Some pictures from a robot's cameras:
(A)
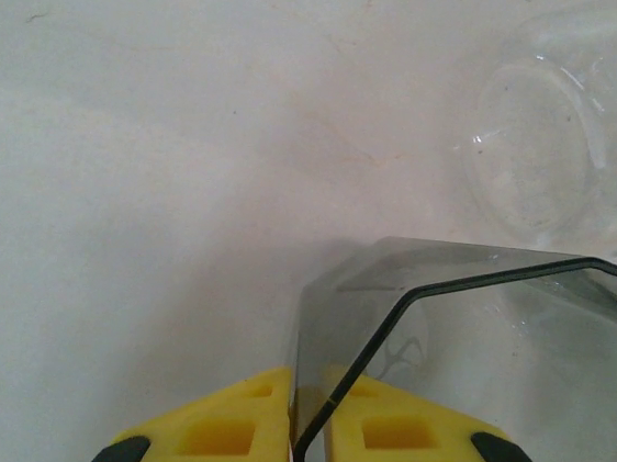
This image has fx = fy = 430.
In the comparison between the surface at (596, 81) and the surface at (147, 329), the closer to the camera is the surface at (147, 329).
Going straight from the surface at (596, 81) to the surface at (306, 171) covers 0.18 meters.
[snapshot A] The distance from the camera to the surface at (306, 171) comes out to 0.17 meters.
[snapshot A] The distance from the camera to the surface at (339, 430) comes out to 0.07 meters.
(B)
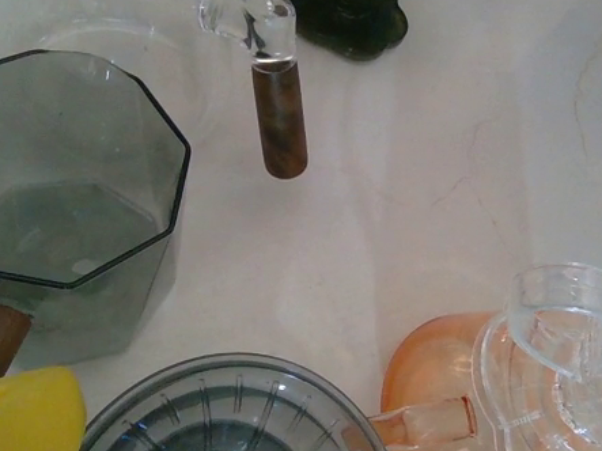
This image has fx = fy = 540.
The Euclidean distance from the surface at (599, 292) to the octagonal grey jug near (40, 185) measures 0.24 meters.
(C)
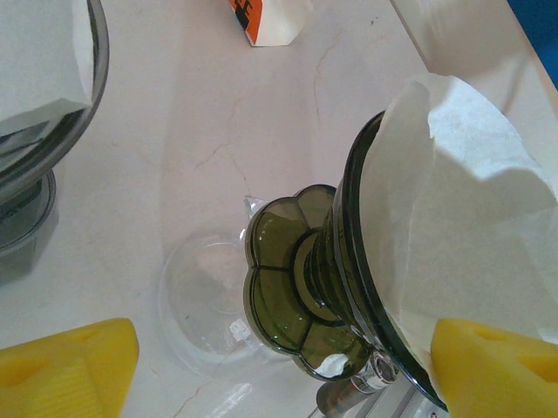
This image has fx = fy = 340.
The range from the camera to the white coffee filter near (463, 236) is 0.14 meters.
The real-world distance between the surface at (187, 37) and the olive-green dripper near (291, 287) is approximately 0.27 meters.
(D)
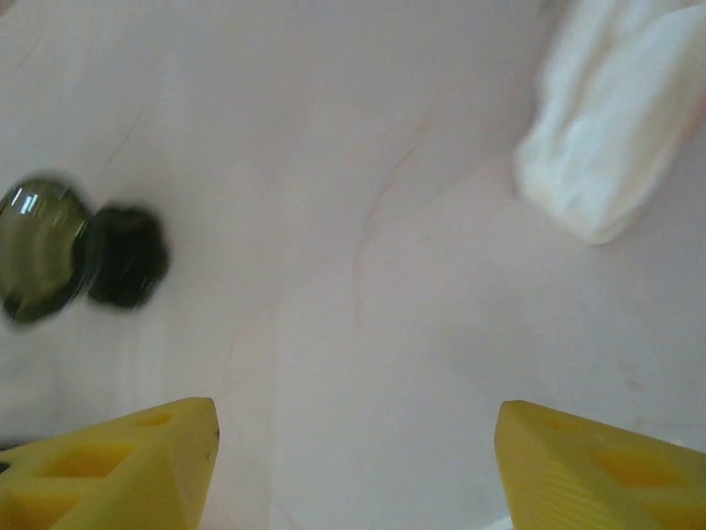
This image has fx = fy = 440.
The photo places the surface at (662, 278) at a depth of 0.26 meters.
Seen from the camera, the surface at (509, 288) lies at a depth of 0.28 meters.
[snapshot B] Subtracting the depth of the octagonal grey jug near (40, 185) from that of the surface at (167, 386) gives -0.09 meters.
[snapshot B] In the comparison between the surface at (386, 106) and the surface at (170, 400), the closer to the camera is the surface at (170, 400).
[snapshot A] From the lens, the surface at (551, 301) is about 0.21 meters away.
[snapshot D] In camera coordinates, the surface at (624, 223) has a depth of 0.26 meters.
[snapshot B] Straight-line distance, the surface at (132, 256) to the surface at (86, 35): 0.19 meters.
